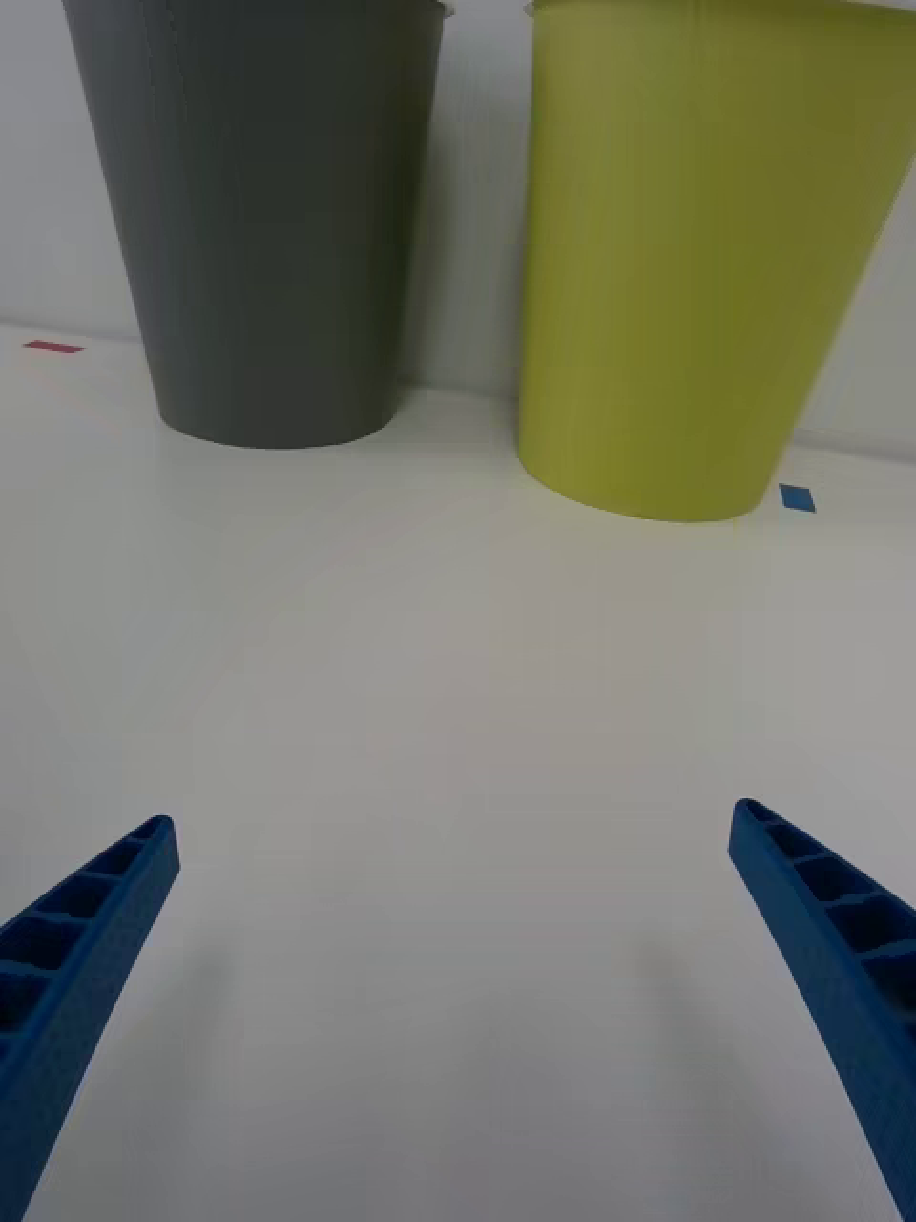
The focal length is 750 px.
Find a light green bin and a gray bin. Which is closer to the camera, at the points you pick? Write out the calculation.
Light green bin: at (707, 249), depth ≈ 33.3 cm
Gray bin: at (268, 210), depth ≈ 37.5 cm
Compare the depths: 33.3 < 37.5
Closer to the camera: light green bin
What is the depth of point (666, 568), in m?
0.372
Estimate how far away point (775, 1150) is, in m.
0.160
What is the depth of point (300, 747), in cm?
24.7
